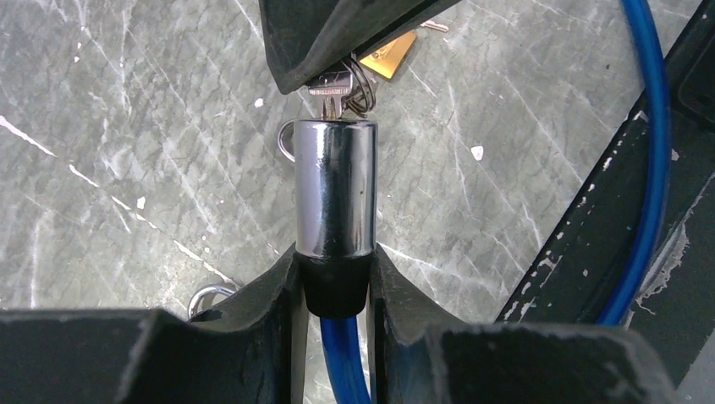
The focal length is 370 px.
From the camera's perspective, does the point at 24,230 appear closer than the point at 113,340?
No

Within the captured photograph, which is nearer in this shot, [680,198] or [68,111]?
[680,198]

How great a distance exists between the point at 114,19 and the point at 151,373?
12.94 inches

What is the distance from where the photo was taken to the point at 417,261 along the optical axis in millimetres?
253

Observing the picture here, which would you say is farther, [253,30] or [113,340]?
[253,30]

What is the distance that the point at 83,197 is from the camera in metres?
0.266

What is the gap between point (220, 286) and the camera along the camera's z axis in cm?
25.7

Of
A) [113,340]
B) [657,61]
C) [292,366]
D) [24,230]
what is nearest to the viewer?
[113,340]

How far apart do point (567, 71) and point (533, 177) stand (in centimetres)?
8.0

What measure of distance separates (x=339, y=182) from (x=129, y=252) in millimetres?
227

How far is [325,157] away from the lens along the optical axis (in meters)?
0.105

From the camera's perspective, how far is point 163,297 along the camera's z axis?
25.9cm

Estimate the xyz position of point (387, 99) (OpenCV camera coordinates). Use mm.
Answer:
(22, -73, 261)

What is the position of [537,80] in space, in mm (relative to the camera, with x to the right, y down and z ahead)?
(128, -86, 258)

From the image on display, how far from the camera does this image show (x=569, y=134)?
25.4 centimetres

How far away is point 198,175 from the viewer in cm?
26.4

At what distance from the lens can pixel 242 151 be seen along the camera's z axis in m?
0.263

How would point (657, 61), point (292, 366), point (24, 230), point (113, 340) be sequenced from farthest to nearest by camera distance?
point (24, 230) → point (657, 61) → point (292, 366) → point (113, 340)

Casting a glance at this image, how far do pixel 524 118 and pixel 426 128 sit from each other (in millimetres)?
69

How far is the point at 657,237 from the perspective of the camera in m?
0.240

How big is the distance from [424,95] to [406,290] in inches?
7.77

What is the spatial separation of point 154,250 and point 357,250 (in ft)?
0.688

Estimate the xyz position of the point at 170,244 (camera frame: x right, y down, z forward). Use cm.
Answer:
(-13.4, 3.1, 26.1)
